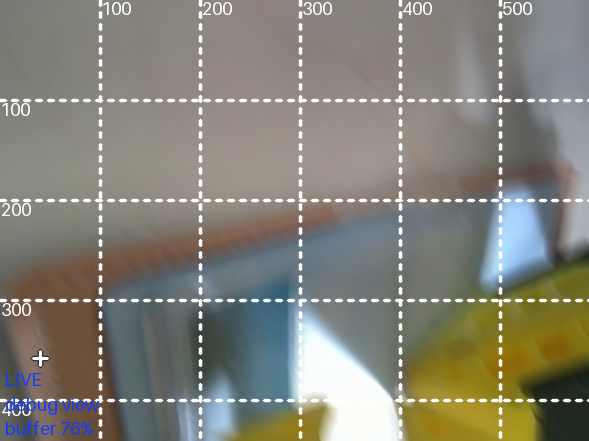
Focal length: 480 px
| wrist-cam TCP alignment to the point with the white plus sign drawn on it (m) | 0.053 left, 0.023 up |
